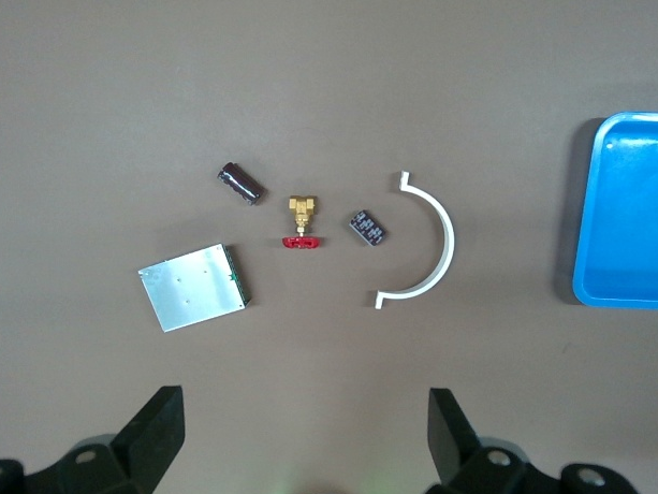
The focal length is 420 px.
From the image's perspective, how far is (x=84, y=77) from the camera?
0.584 meters

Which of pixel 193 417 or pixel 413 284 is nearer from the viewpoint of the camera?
pixel 413 284

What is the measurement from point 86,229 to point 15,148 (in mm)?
149

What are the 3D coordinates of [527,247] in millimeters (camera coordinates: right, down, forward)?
(288, 1, 600)

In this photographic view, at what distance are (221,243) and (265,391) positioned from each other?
0.807ft

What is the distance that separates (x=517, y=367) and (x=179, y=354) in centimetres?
52.8

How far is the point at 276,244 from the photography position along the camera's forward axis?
2.021 ft

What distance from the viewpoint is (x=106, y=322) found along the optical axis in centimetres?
64.9

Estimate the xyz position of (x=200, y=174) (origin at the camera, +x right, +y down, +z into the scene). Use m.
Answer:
(-0.186, -0.104, 0.602)

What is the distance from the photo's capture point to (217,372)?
0.657 metres

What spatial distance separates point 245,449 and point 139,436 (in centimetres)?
63.5

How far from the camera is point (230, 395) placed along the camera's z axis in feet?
2.176

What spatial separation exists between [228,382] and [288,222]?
27.6 cm

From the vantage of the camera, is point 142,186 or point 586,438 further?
point 586,438

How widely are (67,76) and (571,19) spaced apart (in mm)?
690

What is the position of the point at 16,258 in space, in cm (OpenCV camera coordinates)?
(-47.9, 1.7, 63.5)

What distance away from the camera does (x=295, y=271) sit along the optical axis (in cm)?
62.2

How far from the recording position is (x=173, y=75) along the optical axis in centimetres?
57.9

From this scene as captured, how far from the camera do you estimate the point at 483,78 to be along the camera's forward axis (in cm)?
56.3

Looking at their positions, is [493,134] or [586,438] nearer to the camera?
[493,134]

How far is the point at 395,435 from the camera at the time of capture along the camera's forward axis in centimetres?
66.3
